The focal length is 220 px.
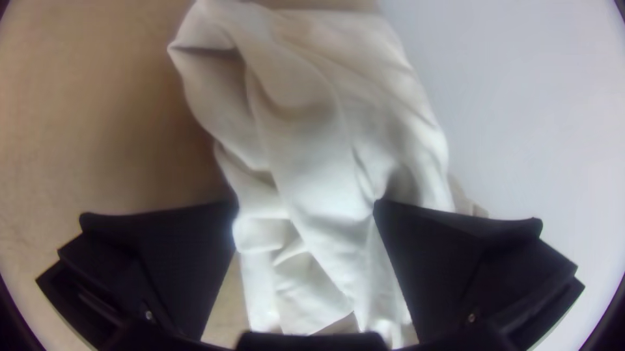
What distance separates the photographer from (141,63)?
7.6 centimetres

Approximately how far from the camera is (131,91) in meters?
0.073

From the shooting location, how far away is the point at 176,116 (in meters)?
0.087

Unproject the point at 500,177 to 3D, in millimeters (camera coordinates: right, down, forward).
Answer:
(379, 57, 333)

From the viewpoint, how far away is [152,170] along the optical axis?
0.076 m

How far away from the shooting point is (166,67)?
0.085 metres

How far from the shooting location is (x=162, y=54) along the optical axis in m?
0.084

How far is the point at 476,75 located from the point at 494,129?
0.116m

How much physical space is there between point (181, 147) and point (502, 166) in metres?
0.499

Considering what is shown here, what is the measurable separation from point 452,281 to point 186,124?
4.66 inches

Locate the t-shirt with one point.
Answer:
(325,130)

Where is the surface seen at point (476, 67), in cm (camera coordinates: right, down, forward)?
(26.4, -13.2, 27.4)

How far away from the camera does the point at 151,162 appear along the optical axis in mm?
76

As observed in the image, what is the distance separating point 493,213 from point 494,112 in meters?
0.215

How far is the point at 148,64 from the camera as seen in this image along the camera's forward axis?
79mm
